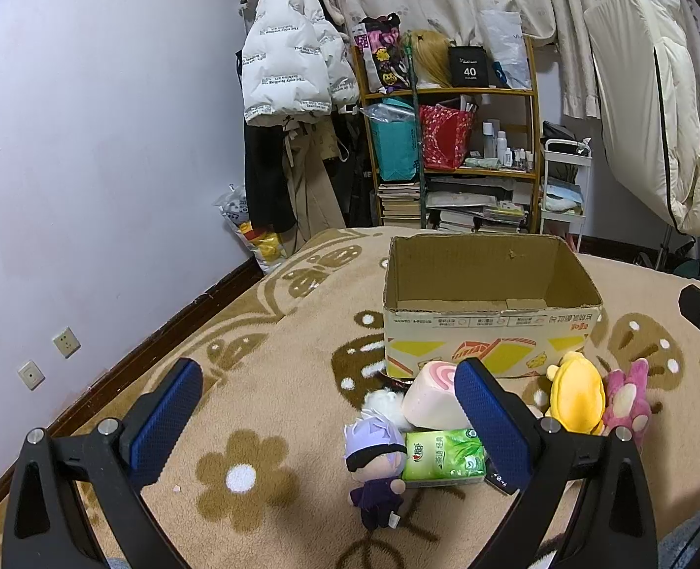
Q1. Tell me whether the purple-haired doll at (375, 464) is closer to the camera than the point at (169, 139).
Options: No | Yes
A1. Yes

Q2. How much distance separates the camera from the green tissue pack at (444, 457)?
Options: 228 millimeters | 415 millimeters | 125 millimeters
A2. 228 millimeters

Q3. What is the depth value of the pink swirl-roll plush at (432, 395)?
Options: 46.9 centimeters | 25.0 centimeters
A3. 25.0 centimeters

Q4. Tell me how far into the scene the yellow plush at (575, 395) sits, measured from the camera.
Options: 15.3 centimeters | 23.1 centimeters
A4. 23.1 centimeters

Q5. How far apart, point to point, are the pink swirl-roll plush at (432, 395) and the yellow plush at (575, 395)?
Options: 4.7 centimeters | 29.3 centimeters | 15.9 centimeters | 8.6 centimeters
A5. 15.9 centimeters

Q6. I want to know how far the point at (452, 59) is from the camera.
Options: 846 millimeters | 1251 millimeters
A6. 846 millimeters

